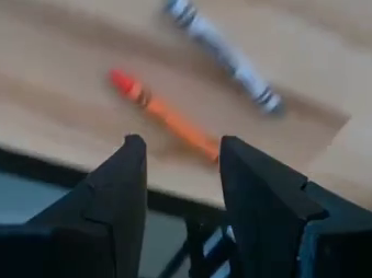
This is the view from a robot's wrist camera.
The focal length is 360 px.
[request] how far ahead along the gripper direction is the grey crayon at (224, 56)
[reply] about 8cm
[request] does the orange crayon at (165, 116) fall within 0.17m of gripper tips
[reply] yep
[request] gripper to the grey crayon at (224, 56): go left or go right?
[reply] right
